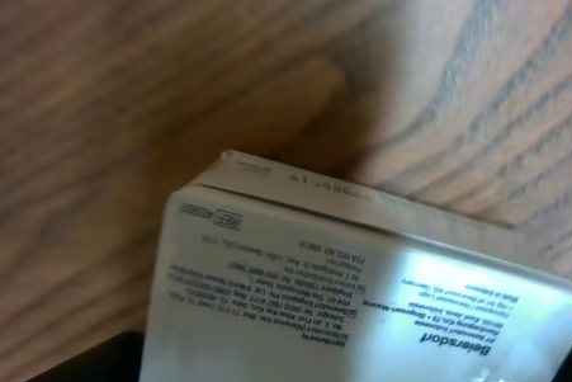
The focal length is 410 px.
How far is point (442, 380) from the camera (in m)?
0.08
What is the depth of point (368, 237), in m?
0.07
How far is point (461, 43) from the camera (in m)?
0.10
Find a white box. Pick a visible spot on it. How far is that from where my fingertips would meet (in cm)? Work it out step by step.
Where the fingertips would meet: at (342, 355), depth ≈ 9.5 cm
White box: at (360, 316), depth ≈ 7.7 cm
Forward = object depth − fingertip depth = 7.7 − 9.5 = -1.8 cm
Right of the fingertips ≈ 0.4 cm
Down from the fingertips ≈ -1.4 cm
Total distance = √(forward² + right² + down²) = √((-1.8)² + 0.4² + (-1.4)²) = 2.3 cm
